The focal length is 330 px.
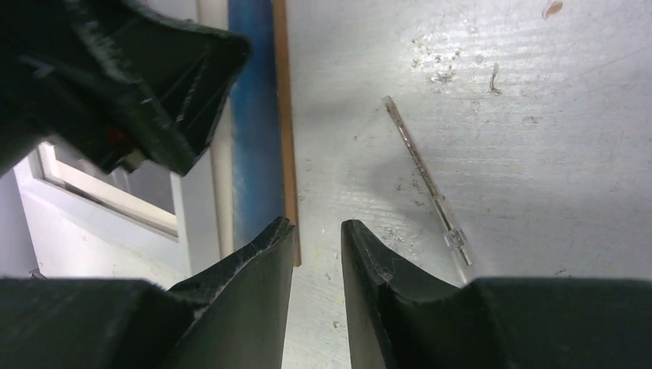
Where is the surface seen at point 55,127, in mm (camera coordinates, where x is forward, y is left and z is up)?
(119, 97, 20)

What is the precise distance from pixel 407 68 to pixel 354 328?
0.353 feet

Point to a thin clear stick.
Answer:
(427, 184)

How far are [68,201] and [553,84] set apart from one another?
488 millimetres

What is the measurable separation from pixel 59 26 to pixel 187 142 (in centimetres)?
6.2

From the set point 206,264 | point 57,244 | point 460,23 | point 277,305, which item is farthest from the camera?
point 57,244

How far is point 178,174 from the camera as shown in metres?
0.153

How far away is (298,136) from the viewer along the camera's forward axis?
7.43 inches

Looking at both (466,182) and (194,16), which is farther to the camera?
(194,16)

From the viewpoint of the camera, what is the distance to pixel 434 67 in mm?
138

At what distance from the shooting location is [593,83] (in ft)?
0.360

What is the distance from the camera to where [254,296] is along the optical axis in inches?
2.84

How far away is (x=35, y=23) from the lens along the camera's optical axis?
0.345 ft

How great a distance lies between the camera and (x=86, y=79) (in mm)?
115

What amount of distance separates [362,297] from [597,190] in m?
0.094

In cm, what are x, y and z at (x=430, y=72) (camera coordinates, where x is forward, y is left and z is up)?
(14.0, -4.5, 4.7)

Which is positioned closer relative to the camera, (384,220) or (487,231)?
(487,231)

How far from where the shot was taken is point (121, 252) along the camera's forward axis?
37.9 cm
